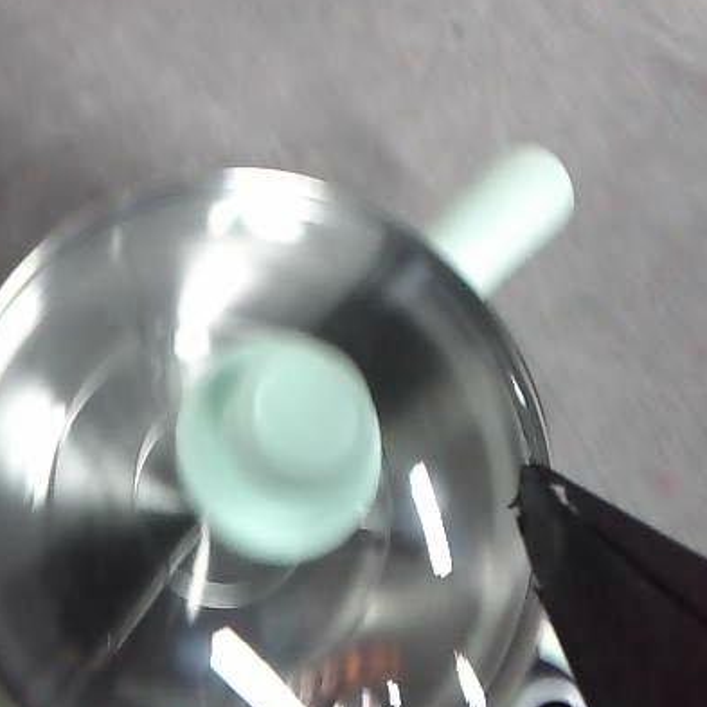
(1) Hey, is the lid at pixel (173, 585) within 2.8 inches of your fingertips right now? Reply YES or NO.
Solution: NO
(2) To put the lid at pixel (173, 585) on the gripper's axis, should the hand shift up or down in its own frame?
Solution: down
